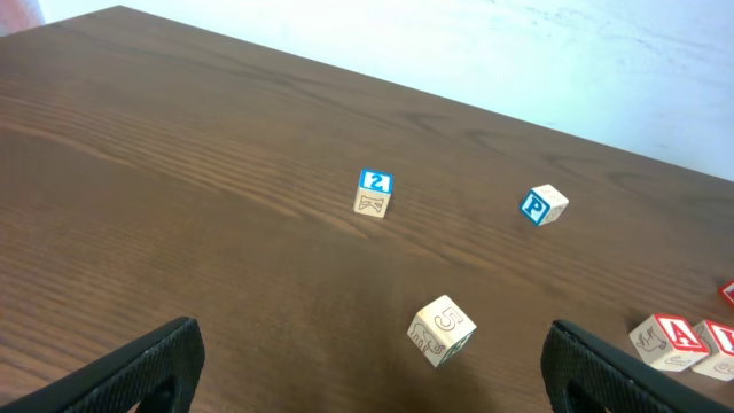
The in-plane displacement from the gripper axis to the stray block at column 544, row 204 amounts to 17.6 cm to the right and 9.1 cm down.
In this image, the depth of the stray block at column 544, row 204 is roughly 37.5 cm.
